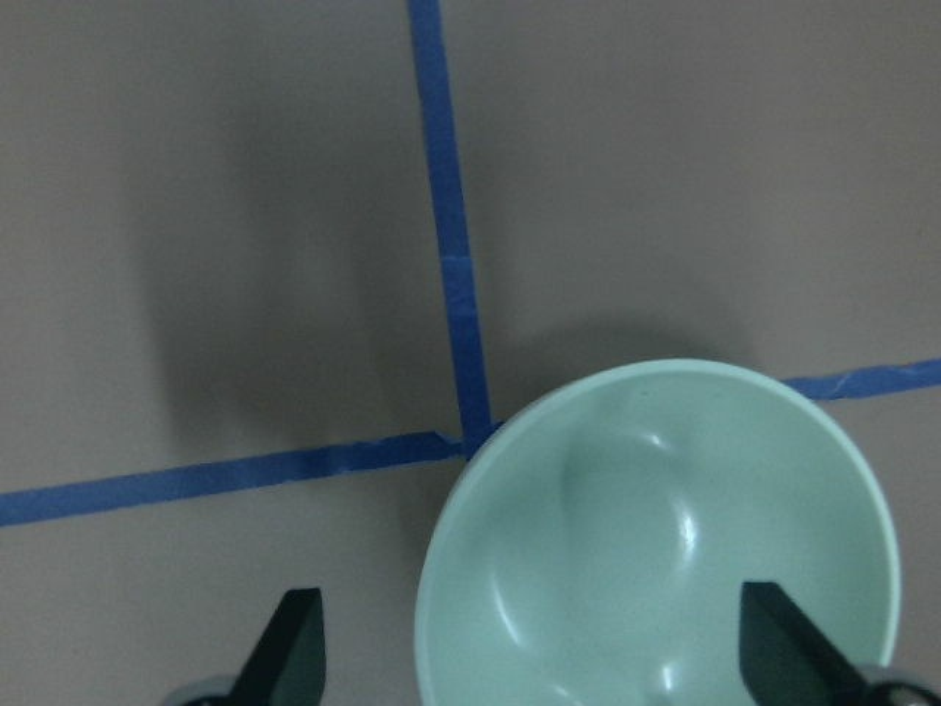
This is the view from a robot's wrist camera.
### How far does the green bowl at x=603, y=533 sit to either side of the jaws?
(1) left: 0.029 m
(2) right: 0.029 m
(2) right: 0.029 m

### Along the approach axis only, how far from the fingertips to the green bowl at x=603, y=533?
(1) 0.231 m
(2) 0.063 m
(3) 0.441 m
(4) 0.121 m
(2) 0.063 m

